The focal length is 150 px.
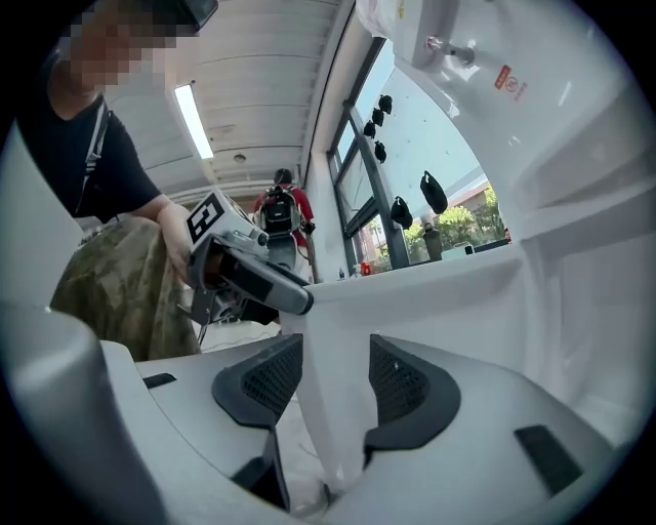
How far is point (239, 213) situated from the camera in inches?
6.55

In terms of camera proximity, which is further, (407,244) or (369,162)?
(369,162)

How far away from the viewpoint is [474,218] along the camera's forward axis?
24.04 inches

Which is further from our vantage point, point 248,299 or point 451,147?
point 451,147

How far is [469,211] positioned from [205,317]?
101.0 centimetres

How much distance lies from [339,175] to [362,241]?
3.353 ft

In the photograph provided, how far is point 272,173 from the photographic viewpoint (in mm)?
2874

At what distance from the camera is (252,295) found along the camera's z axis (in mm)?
126

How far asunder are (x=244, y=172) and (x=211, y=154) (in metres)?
0.889

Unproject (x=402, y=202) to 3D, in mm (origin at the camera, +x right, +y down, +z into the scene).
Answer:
(487, -447, 1057)

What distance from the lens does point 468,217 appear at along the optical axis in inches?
25.01

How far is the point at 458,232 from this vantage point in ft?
2.317

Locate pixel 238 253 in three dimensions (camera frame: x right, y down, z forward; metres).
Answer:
(-0.098, -0.009, 0.140)

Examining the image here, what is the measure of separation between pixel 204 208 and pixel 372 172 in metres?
1.395

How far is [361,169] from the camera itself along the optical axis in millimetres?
1492

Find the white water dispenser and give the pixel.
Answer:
[574, 154]

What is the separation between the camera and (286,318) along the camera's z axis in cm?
13.2

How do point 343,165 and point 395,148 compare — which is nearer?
point 395,148
